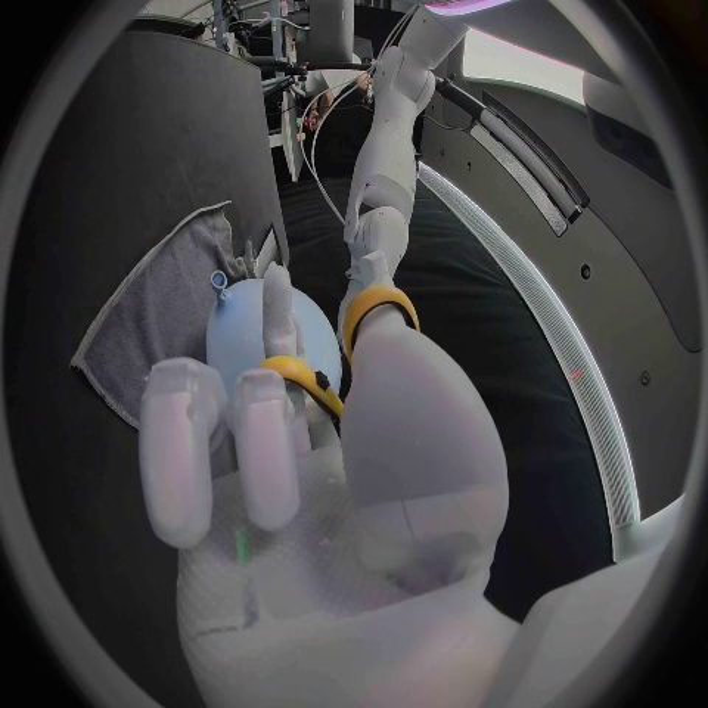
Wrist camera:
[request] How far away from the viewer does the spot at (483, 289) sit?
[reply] 4.1 feet
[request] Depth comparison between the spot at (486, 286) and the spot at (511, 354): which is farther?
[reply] The spot at (486, 286)
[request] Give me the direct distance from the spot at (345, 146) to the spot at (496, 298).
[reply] 7.7 feet
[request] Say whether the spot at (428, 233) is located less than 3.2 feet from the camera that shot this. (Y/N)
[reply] N
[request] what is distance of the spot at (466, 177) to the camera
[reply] 5.1 feet
